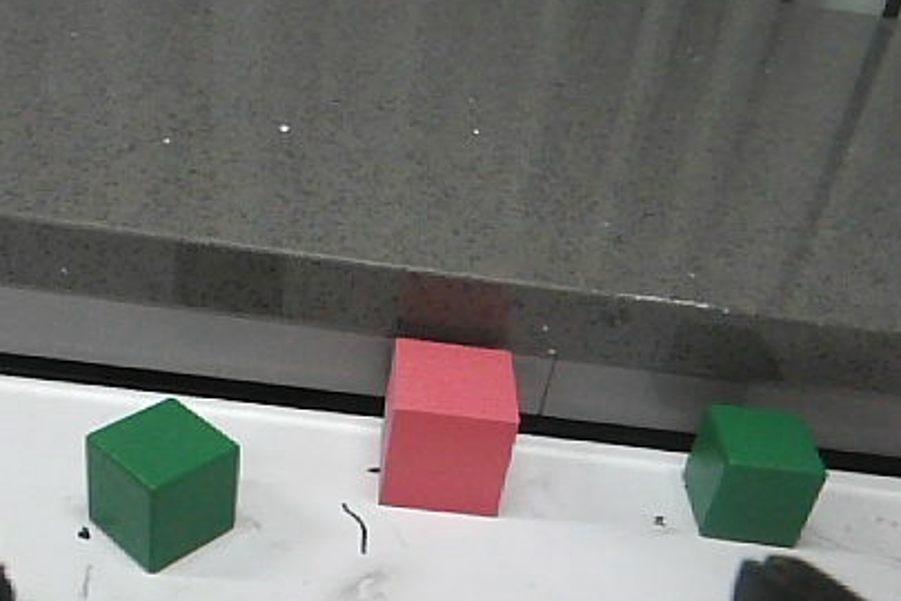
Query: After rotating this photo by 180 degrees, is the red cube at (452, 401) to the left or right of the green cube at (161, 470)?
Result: left
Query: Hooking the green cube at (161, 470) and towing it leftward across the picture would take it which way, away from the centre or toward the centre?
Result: away from the centre
